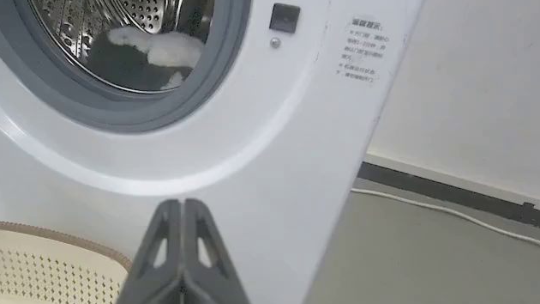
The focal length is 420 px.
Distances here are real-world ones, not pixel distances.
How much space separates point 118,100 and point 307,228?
0.281 meters

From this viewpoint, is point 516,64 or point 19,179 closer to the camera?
point 19,179

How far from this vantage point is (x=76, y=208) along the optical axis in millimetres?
548

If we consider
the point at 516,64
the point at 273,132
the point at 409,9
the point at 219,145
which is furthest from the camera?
the point at 516,64

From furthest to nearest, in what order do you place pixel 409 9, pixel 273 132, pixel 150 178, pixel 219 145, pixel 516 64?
pixel 516 64
pixel 150 178
pixel 219 145
pixel 273 132
pixel 409 9

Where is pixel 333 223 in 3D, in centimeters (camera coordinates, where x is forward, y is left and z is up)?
(44.7, -6.2, -7.3)

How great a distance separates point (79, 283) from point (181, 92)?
1.121 ft

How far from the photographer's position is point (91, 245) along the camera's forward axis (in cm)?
53.0

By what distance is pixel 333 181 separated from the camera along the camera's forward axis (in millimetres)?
421

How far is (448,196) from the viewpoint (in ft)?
3.299

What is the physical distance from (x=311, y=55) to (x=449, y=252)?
0.659 meters

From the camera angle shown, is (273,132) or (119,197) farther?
(119,197)

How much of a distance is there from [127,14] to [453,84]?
634 mm

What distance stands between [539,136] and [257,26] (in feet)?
2.390

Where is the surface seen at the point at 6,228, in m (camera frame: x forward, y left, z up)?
(0.526, 0.369, -0.105)

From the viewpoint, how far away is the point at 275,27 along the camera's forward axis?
1.246 feet

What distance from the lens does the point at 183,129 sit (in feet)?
1.503

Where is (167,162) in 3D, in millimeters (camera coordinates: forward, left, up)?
(484, 119, -12)

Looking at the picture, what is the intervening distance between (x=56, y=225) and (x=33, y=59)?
0.815ft

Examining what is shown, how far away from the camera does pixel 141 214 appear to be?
1.686ft

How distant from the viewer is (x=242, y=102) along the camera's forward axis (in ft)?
1.391

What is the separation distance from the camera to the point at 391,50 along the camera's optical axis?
13.78 inches
